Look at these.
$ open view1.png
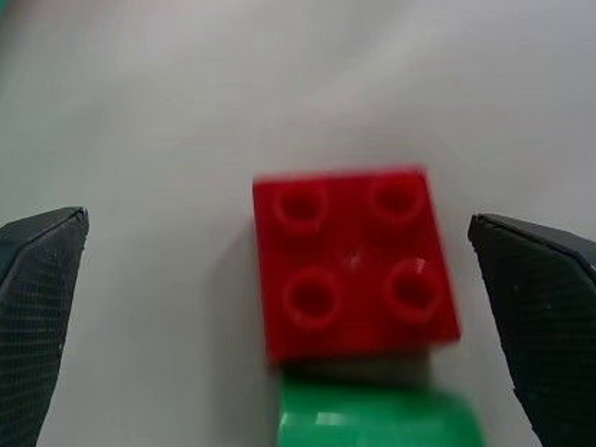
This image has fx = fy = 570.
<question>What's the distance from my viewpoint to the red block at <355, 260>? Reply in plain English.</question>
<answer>Somewhere near 0.104 m.</answer>
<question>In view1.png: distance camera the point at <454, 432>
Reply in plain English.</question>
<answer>Roughly 0.095 m.</answer>
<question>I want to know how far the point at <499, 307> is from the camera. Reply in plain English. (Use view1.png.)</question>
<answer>The depth is 0.098 m.</answer>
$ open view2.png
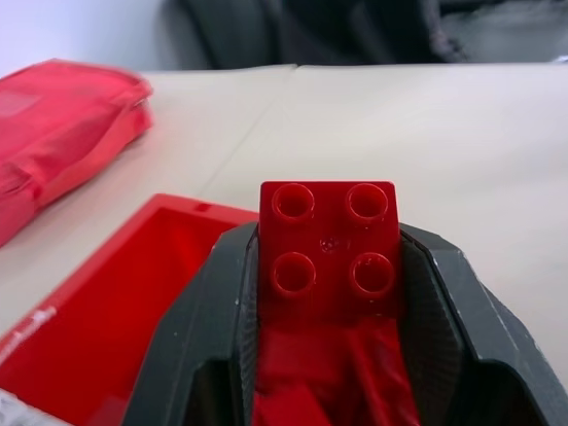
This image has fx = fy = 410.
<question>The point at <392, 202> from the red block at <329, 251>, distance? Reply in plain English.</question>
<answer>Close to 0.018 m.</answer>
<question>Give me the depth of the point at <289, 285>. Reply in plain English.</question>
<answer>The camera is 0.087 m from the point at <289, 285>.</answer>
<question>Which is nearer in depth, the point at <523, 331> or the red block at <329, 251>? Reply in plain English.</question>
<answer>It looks like the point at <523, 331> is nearer.</answer>
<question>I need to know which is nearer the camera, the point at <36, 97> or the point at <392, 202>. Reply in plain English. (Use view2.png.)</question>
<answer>The closer one is the point at <392, 202>.</answer>
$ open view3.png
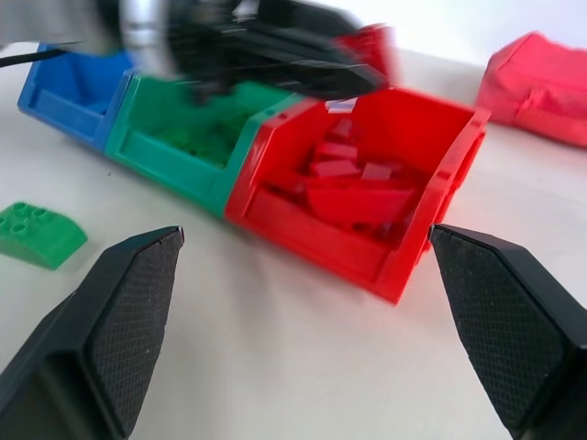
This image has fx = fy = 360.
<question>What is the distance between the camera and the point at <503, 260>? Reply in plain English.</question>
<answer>I'd estimate 0.072 m.</answer>
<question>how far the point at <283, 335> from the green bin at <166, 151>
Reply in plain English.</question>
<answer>Roughly 0.151 m.</answer>
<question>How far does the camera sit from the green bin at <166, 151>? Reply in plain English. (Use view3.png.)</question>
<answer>Its depth is about 0.257 m.</answer>
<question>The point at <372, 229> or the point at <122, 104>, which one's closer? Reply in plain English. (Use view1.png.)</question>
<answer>The point at <372, 229> is closer to the camera.</answer>
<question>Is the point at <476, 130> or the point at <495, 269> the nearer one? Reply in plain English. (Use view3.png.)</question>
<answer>The point at <495, 269> is closer.</answer>
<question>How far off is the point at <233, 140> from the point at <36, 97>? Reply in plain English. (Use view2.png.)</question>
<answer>It comes to 0.214 m.</answer>
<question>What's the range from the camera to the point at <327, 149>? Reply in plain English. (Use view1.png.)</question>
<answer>It's roughly 0.126 m from the lens.</answer>
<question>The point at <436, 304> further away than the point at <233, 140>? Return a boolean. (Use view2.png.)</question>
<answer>False</answer>
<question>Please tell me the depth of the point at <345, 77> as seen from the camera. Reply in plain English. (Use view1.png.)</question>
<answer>Approximately 0.136 m.</answer>
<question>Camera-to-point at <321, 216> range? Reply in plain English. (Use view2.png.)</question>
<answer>Close to 0.090 m.</answer>
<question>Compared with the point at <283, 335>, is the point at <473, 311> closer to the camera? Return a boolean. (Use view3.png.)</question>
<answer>True</answer>
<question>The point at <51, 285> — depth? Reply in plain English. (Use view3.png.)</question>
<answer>Estimated at 0.222 m.</answer>
